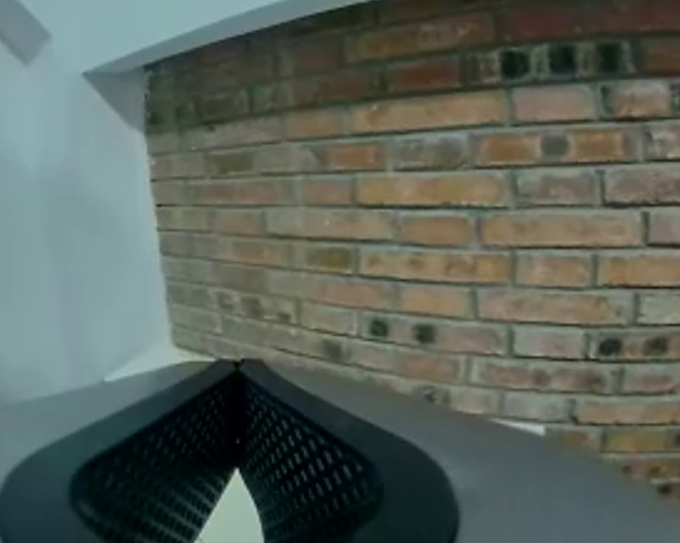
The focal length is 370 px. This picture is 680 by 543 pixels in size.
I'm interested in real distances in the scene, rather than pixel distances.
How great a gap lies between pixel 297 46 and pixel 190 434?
0.63 meters

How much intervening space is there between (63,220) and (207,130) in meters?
0.35

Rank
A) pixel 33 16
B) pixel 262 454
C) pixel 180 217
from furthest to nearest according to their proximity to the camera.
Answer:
pixel 180 217 → pixel 33 16 → pixel 262 454

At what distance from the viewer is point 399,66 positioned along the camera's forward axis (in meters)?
0.52

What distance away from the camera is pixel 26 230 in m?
0.61

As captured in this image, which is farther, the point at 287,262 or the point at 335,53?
the point at 287,262

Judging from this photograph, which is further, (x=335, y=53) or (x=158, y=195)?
(x=158, y=195)

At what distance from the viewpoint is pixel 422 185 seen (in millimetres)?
576

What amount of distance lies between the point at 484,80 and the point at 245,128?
1.357 ft

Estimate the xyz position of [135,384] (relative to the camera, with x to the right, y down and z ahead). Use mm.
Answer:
(-51, 32, 90)

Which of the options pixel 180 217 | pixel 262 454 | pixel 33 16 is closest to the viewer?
pixel 262 454

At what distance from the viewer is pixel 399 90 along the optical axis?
0.54 m

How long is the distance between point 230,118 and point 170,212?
10.52 inches

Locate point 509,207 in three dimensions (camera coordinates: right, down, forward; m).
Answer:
(0.250, -0.084, 0.546)

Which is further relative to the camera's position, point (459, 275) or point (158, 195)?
point (158, 195)

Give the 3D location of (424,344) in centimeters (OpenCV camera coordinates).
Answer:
(14.2, 12.4, 65.7)

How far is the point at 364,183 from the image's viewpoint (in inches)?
23.75

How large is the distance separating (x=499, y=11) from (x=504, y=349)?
505 millimetres

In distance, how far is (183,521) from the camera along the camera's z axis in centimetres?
9.1

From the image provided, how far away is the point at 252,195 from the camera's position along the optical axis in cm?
67.9

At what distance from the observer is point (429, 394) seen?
26.86 inches

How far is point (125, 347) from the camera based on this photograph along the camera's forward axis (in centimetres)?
77.6

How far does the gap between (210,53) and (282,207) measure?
0.34 meters
